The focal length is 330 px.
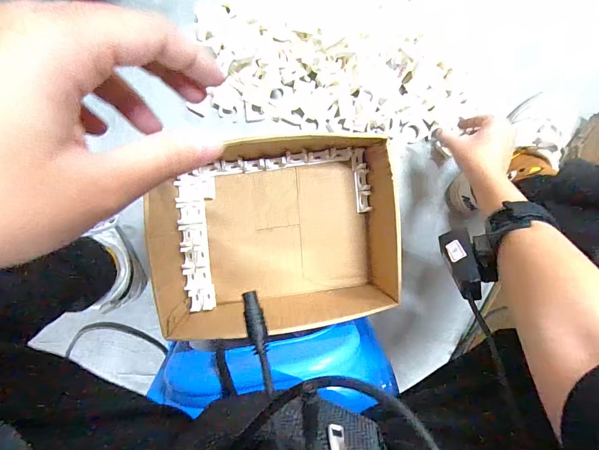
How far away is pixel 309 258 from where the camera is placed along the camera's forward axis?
52.4 cm

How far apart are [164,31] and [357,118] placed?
16.53 inches

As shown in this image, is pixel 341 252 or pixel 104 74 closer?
pixel 104 74

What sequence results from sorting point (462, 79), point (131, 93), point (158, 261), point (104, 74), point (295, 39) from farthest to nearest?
1. point (462, 79)
2. point (295, 39)
3. point (158, 261)
4. point (131, 93)
5. point (104, 74)

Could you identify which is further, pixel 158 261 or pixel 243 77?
pixel 243 77

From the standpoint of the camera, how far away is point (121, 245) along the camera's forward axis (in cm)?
44.7

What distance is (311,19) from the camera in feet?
1.519

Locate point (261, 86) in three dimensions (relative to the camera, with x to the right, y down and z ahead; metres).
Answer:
(-0.056, -0.201, 0.485)

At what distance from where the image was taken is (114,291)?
429mm

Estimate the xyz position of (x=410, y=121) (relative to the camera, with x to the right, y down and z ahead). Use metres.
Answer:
(0.172, -0.160, 0.513)

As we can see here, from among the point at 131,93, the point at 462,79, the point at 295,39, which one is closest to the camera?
the point at 131,93

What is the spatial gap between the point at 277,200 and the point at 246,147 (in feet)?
0.303

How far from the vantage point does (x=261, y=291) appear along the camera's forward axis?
50.8 cm

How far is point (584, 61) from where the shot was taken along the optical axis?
1.697ft

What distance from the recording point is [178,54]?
0.407 feet

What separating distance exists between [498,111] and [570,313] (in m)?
0.400

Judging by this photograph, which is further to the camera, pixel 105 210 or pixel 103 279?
pixel 103 279

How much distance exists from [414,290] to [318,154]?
27.1 cm

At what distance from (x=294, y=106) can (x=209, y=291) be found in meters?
0.308

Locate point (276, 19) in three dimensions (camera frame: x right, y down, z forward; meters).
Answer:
(-0.032, -0.282, 0.457)

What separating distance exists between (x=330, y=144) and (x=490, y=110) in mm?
258

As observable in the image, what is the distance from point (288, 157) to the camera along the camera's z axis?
0.491 meters

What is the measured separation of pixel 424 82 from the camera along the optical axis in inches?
18.96
